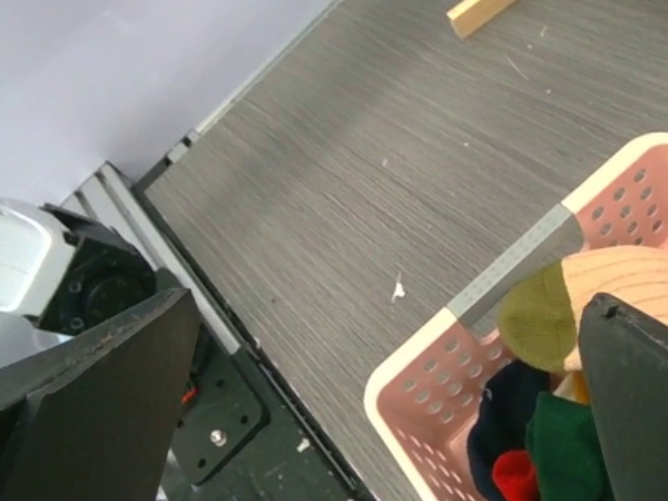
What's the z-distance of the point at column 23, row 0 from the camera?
~0.630 m.
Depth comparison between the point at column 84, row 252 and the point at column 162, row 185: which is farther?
The point at column 162, row 185.
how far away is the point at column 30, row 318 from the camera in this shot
~0.406 m.
